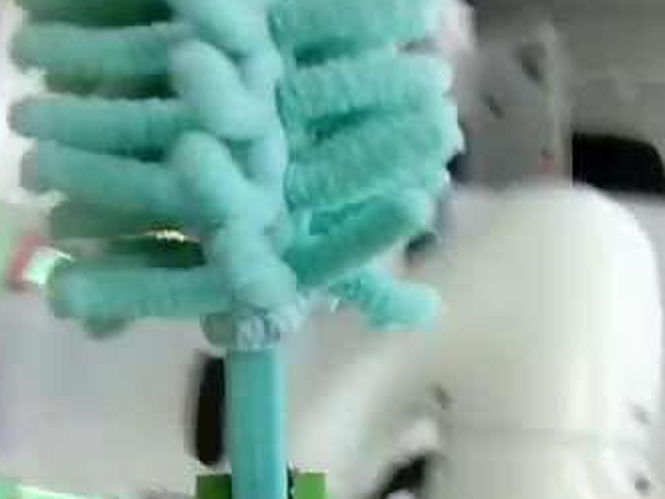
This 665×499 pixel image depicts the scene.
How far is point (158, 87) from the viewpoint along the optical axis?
0.094 meters

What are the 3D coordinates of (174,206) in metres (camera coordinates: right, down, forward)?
(-0.020, -0.006, 0.092)

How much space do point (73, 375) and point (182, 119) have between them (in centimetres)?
34.3

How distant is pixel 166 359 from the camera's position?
38.6 cm

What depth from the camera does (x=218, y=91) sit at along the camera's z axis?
89 millimetres

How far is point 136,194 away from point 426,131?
42 millimetres

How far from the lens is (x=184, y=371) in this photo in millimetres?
379

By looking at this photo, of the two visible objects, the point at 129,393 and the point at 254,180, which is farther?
the point at 129,393

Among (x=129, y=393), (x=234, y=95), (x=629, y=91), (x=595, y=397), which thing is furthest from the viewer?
(x=629, y=91)

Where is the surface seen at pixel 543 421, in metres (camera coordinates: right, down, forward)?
(0.094, 0.073, 0.307)

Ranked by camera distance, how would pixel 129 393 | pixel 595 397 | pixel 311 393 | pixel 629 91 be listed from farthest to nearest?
pixel 629 91 > pixel 129 393 > pixel 311 393 > pixel 595 397

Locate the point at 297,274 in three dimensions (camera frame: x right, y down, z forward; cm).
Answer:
(-0.5, 0.4, 10.5)

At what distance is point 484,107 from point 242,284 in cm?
103.5

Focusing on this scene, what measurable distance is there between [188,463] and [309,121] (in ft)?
1.091

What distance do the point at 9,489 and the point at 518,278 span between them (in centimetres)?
34.5

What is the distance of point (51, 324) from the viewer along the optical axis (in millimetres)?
416

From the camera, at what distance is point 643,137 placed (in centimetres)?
243.1

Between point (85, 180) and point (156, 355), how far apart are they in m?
0.312

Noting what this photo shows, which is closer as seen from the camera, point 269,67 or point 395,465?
point 269,67

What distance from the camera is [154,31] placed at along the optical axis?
0.090 meters

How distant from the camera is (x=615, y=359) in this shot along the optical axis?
307 millimetres

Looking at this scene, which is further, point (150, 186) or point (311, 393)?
point (311, 393)

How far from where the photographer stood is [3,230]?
0.442 meters
